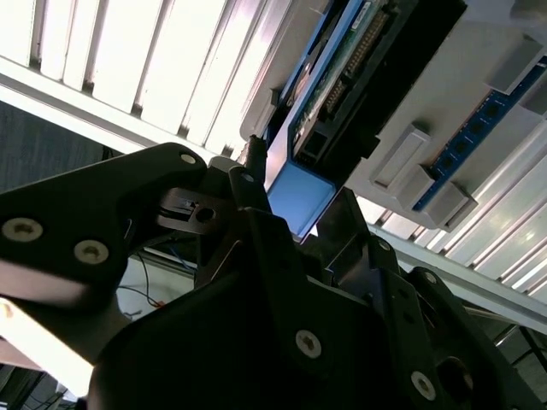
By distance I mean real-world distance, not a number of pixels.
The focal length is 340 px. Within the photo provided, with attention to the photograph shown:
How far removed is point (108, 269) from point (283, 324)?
3.5cm

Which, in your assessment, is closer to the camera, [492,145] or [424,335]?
[424,335]

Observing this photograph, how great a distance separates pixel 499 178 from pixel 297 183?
250mm

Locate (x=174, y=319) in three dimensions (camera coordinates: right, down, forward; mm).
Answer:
(-18, 22, 63)

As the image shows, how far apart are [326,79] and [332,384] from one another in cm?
10.5

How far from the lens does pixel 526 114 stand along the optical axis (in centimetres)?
25.5

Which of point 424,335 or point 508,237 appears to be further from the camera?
point 508,237

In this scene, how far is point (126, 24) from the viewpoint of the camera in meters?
0.234

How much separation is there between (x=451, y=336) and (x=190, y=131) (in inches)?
9.32

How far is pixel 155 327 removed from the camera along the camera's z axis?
0.198 ft

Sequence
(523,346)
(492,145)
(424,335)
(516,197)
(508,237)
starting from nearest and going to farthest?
(424,335)
(492,145)
(516,197)
(508,237)
(523,346)

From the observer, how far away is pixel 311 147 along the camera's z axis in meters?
0.123

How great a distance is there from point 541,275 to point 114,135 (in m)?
0.438

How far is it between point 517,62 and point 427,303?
0.212 m

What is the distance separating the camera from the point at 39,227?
2.53 inches

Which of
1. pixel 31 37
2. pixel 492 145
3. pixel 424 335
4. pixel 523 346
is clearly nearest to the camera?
pixel 424 335

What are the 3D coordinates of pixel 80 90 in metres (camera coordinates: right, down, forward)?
(-0.149, -0.087, 0.260)

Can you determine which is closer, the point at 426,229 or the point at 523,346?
the point at 426,229

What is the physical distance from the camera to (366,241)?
0.118 meters

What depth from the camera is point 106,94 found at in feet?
0.854

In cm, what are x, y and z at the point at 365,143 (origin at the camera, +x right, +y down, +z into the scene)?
(3.3, -2.1, 11.9)

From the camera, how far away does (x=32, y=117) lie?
3.450ft

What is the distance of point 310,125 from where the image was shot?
4.83 inches
